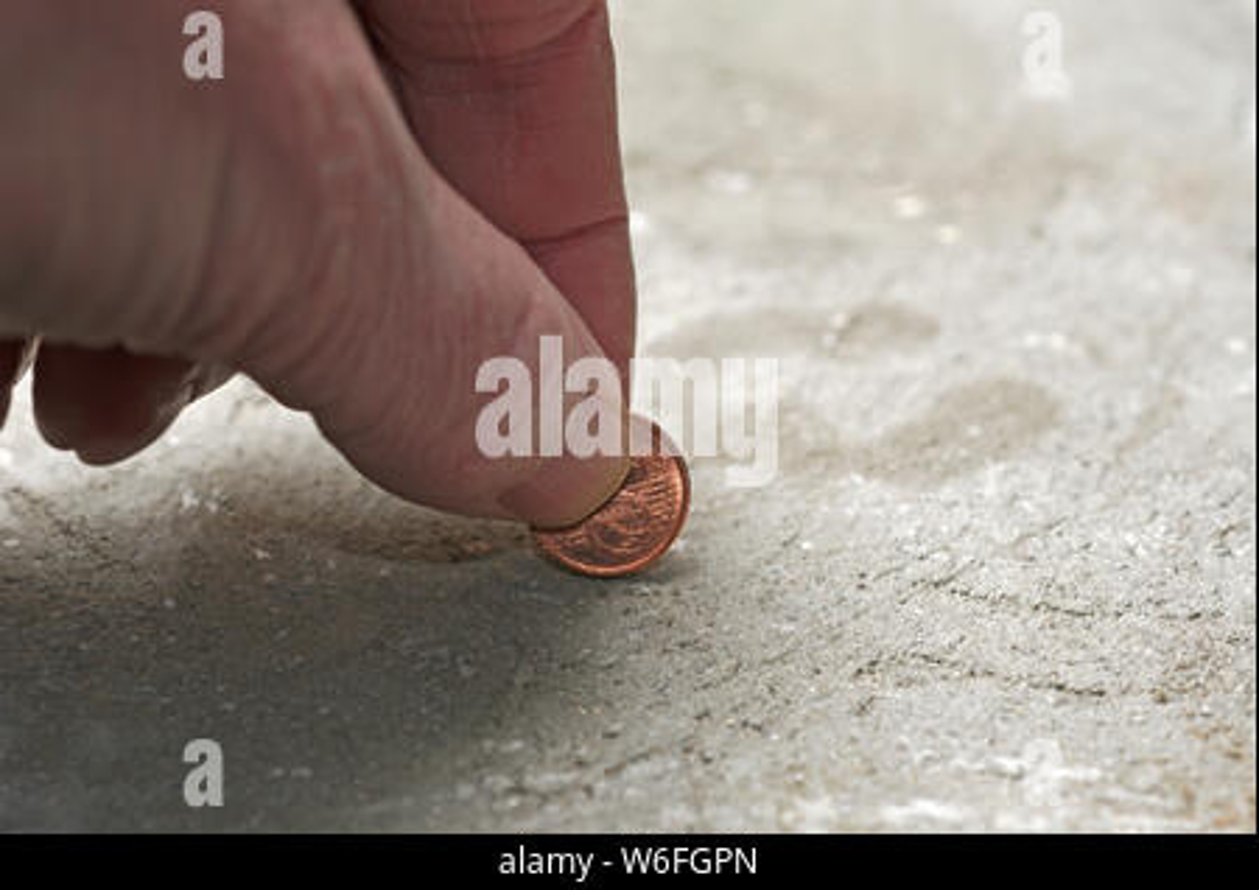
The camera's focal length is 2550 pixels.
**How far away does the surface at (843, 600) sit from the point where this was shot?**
About 0.249 meters.

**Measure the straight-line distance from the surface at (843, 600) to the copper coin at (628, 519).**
About 0.022 meters.

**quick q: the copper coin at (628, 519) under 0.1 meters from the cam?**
No.

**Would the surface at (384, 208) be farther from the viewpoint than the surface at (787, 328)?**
No.

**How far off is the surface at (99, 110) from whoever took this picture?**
About 0.202 meters.

